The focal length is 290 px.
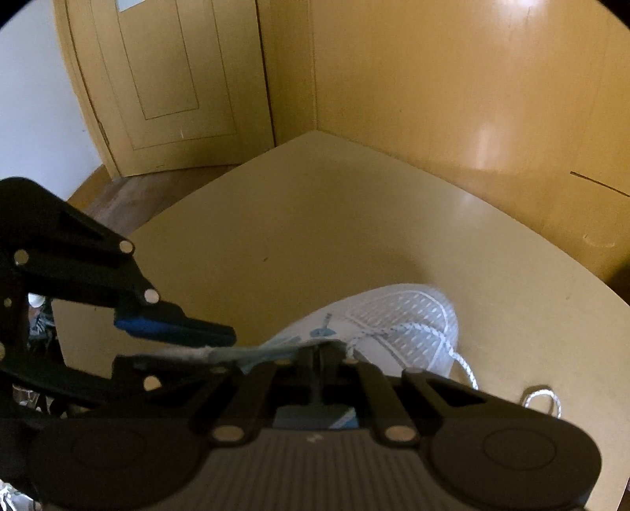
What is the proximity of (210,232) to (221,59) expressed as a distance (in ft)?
2.33

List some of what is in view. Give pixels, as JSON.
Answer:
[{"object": "thin lace", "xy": [463, 364]}]

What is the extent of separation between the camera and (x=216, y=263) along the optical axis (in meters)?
0.28

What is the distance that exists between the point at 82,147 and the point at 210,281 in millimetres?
1368

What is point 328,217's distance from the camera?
31.0 centimetres

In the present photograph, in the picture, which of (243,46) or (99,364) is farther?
(243,46)

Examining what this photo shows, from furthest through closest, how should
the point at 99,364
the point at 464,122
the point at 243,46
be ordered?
the point at 243,46, the point at 464,122, the point at 99,364

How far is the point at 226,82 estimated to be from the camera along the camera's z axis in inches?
28.71

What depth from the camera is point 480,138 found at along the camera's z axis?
315 millimetres

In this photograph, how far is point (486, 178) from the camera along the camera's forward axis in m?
0.35

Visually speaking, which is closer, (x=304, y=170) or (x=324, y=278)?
(x=324, y=278)

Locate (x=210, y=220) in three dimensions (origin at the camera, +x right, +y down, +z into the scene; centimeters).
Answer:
(-11.9, -6.4, 31.9)

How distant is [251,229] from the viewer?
30.6 cm

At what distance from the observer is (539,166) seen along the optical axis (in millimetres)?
292

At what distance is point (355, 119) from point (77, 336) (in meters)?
0.47

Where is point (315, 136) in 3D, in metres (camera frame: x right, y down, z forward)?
(0.002, -0.224, 0.435)

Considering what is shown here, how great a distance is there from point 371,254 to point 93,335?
29.2 centimetres

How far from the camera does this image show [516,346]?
205 mm
